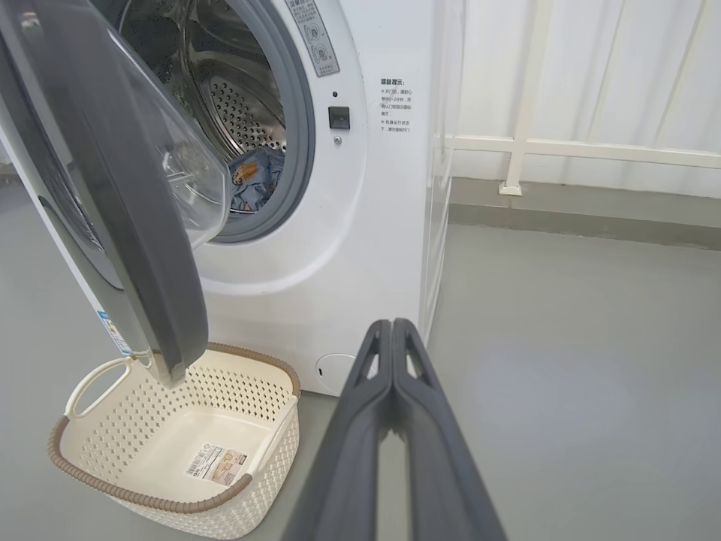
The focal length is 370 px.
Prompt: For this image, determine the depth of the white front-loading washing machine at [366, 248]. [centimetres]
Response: Approximately 40.7 centimetres.

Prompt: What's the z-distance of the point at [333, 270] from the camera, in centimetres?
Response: Approximately 43.9 centimetres.

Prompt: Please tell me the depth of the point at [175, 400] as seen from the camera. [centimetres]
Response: Approximately 59.0 centimetres.

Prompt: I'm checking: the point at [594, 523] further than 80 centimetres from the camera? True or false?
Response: False.

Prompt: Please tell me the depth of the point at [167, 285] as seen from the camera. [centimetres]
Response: Approximately 19.9 centimetres.

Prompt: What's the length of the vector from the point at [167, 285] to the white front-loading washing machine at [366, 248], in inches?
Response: Approximately 9.3 inches.

